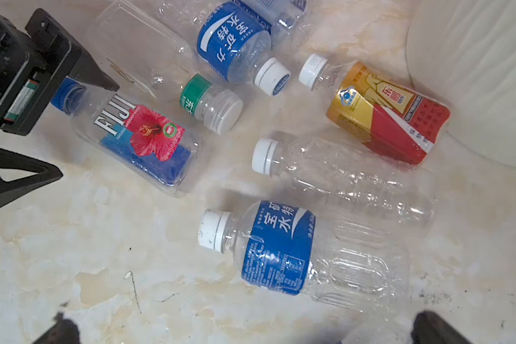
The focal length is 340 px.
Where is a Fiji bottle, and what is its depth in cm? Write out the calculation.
Location: (136, 136)
Edges: (111, 155), (144, 105)
Apparent size = √((144 − 111)² + (155 − 105)²) = 60 px
Real size ≈ 5.1 cm
Depth = focal length × real size ÷ apparent size = 340 × 5.1 ÷ 60 = 28.9 cm
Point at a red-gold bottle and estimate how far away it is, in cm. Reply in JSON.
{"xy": [387, 113], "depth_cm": 29.0}
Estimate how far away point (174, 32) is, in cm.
34.1
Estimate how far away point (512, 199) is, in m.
0.316
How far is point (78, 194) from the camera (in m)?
0.340
